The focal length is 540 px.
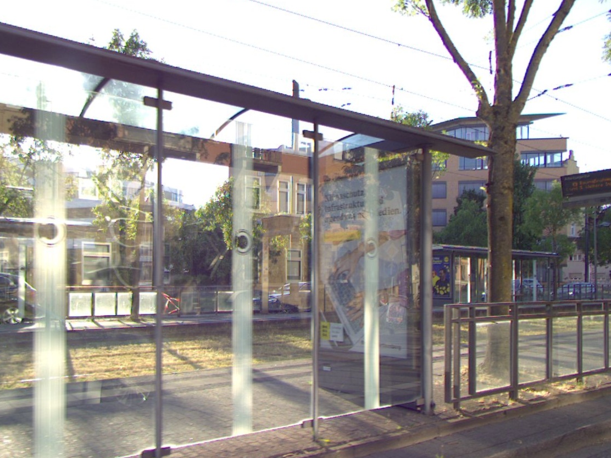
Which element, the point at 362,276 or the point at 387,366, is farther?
the point at 387,366

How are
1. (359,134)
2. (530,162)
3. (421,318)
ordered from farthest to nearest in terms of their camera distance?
(530,162), (359,134), (421,318)

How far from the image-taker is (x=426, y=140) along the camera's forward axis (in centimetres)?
507

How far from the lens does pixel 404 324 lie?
16.5ft

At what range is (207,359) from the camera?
922 cm

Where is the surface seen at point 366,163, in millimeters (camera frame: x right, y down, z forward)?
(493, -514, 4667)

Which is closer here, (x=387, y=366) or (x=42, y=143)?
(x=42, y=143)

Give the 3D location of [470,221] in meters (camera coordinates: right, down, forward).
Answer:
(13.18, -0.50, 46.43)

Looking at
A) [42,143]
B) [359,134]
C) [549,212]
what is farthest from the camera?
[549,212]

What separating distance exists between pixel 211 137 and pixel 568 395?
4.62 m

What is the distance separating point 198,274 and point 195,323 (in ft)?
97.4

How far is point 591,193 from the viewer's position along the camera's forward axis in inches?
442

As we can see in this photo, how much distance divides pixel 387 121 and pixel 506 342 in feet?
8.67

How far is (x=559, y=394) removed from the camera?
609 centimetres

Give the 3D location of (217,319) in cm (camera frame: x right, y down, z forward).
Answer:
(-239, 234, 1431)

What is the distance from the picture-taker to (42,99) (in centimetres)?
288

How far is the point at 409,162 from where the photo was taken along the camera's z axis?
16.7 ft

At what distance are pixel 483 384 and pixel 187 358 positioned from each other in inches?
204

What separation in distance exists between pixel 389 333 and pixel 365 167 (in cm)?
156

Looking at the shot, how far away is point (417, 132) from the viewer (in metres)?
4.77

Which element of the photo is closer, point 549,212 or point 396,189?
point 396,189

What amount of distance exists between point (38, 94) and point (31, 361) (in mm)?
7061

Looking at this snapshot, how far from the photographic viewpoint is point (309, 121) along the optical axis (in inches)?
166
